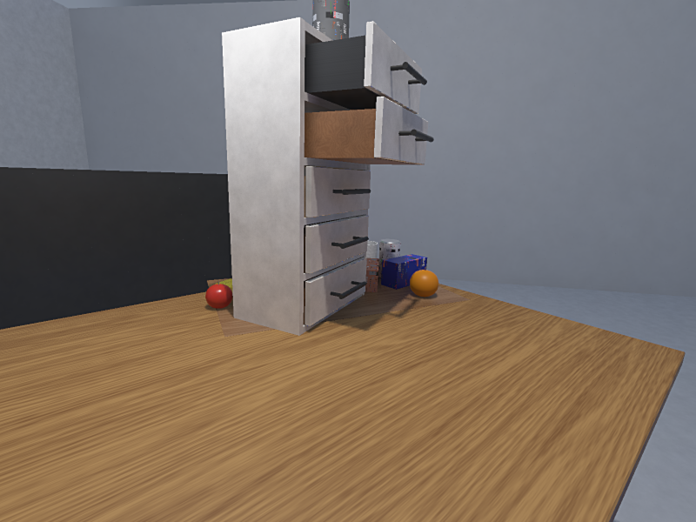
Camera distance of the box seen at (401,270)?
roughly 41.1 inches
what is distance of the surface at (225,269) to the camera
roughly 53.2 inches
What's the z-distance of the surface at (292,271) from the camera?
roughly 27.6 inches
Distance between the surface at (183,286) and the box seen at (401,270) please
roughly 30.1 inches
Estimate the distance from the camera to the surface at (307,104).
roughly 26.6 inches
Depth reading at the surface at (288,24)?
roughly 23.9 inches
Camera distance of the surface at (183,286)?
roughly 49.6 inches
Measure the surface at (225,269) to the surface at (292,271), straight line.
roughly 29.1 inches
